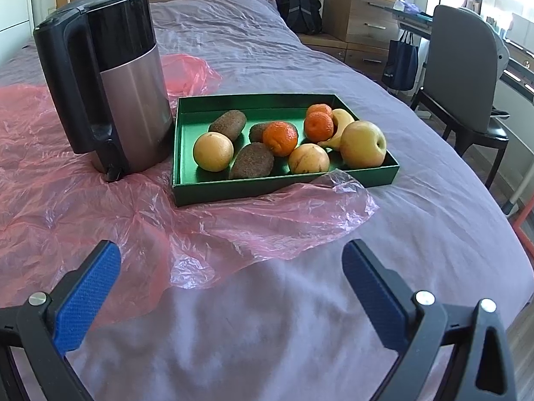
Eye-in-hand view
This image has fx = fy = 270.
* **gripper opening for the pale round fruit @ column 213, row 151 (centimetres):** 5.0
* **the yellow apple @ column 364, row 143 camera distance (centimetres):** 31.2
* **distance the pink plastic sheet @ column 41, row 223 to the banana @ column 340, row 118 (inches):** 17.9
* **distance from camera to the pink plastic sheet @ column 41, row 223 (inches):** 9.9
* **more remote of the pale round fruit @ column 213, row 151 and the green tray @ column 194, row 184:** pale round fruit
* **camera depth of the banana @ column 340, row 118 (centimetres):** 40.2
